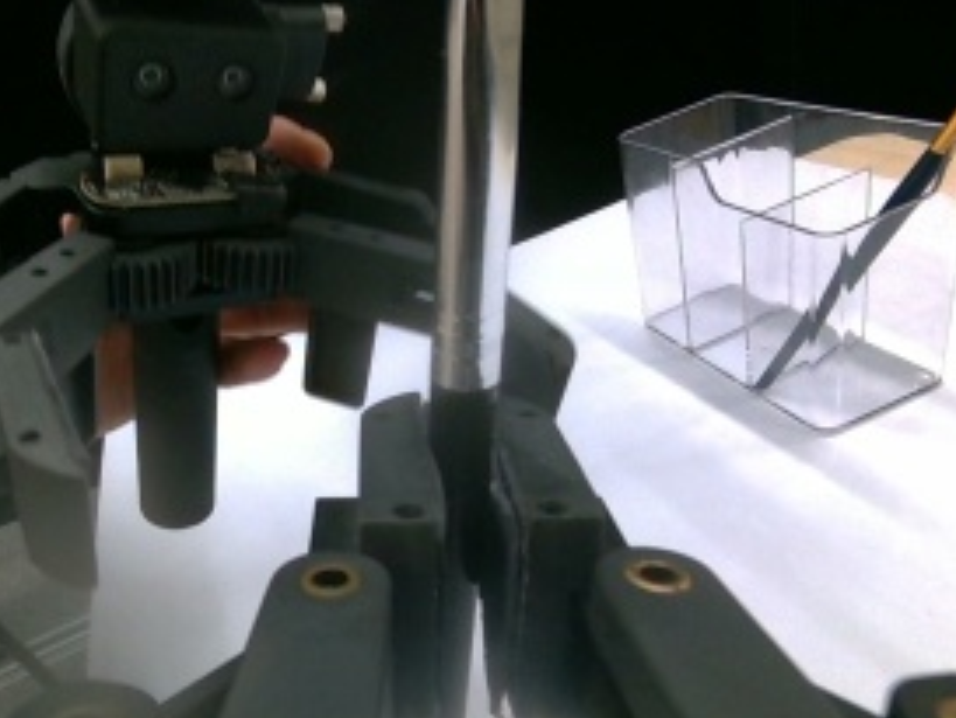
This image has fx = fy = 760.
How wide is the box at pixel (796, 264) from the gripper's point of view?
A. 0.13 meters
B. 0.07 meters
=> A
